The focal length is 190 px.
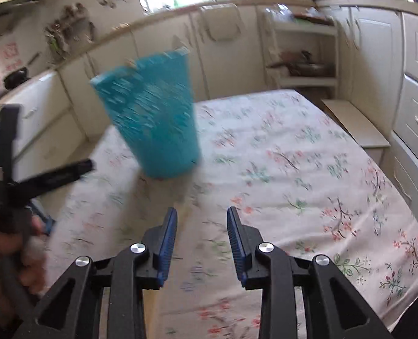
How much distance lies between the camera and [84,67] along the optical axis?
0.96 metres

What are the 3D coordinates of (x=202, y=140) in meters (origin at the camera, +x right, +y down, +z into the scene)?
(-0.010, -0.049, 0.322)

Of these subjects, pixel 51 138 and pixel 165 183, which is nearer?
pixel 165 183

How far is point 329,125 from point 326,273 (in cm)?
31.2

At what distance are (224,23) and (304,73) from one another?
0.46m

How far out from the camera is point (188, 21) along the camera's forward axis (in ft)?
2.64

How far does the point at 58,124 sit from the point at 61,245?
1.34 meters

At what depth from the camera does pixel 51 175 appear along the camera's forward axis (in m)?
0.13

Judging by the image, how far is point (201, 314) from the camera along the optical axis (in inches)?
4.85

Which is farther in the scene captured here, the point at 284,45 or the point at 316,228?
the point at 284,45

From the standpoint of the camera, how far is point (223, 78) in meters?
1.03

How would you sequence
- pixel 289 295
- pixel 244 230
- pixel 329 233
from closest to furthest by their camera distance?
pixel 289 295 < pixel 244 230 < pixel 329 233

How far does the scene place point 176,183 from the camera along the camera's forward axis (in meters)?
0.26

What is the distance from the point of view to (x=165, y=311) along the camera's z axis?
12.7cm

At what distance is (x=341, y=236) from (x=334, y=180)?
8.0 cm

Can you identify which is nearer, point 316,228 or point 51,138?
point 316,228

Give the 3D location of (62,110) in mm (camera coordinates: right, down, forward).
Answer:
(-1131, -454, 1072)

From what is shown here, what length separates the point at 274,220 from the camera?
0.18 metres

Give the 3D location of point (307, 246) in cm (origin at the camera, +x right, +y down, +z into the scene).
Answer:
(9.4, 7.3, 14.9)

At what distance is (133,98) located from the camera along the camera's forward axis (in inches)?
6.83

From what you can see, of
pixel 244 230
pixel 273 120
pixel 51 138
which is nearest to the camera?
pixel 244 230

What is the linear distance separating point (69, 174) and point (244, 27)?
1078 mm

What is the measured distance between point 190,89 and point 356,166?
0.25 m
